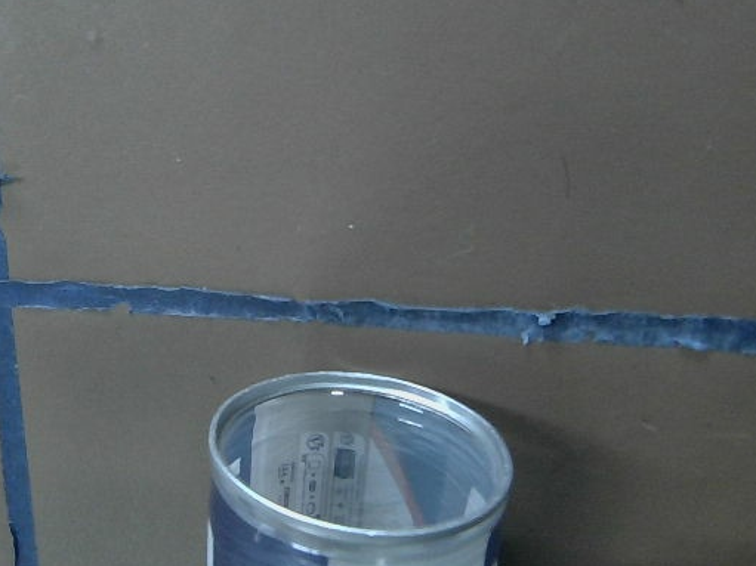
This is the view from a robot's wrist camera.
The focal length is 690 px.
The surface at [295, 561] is 6.5 cm above the table.
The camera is 19.7 cm above the table.
